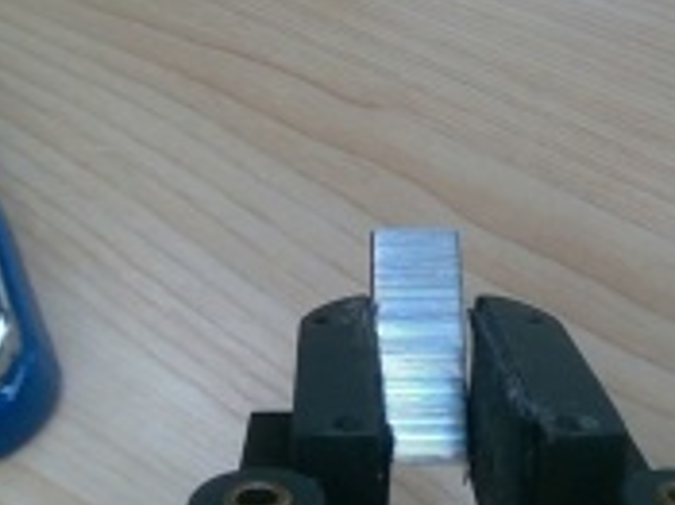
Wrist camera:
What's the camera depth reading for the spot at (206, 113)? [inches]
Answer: 8.2 inches
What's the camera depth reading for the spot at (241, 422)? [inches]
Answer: 6.0 inches
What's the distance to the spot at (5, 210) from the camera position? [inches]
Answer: 7.5 inches
